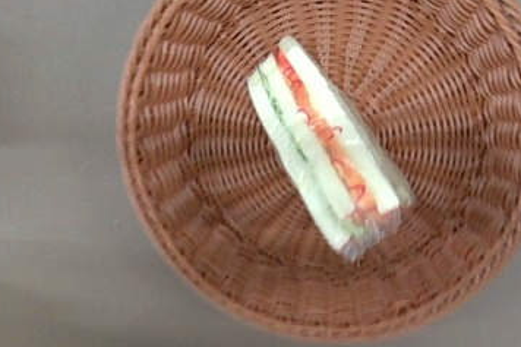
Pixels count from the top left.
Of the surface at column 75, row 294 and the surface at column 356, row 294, the surface at column 75, row 294 is lower.
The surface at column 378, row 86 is 0.019 m above the work surface.
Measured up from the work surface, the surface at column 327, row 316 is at 0.043 m.
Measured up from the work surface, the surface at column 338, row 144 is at 0.101 m.
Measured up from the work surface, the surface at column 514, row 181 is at 0.046 m.
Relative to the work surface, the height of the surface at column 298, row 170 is 0.101 m.
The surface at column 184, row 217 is 0.033 m above the work surface.
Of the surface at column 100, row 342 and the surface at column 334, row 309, the surface at column 334, row 309 is higher.
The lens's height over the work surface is 0.432 m.
